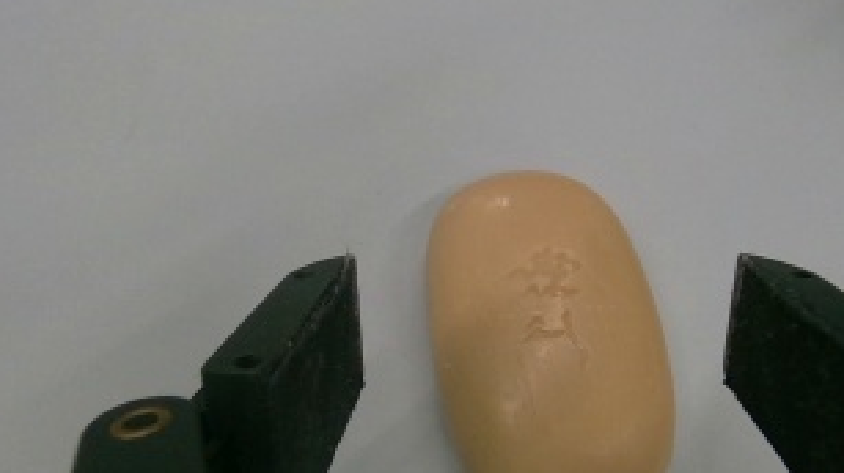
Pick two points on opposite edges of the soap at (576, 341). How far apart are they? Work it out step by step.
Physical span ≈ 5.6 cm
Opposite edges: (434, 367), (659, 326)
Apparent span = √((659 − 434)² + (367 − 326)²) = 229 px
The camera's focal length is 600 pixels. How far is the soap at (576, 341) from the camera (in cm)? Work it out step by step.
Depth = focal length × physical span ÷ apparent span = 600 × 5.6 ÷ 229 = 14.7 cm
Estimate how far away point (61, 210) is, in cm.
17.2
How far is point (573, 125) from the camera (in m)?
0.201
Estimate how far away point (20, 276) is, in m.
0.162
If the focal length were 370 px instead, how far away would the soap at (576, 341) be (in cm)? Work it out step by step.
Depth = focal length × physical span ÷ apparent span = 370 × 5.6 ÷ 229 = 9.0 cm
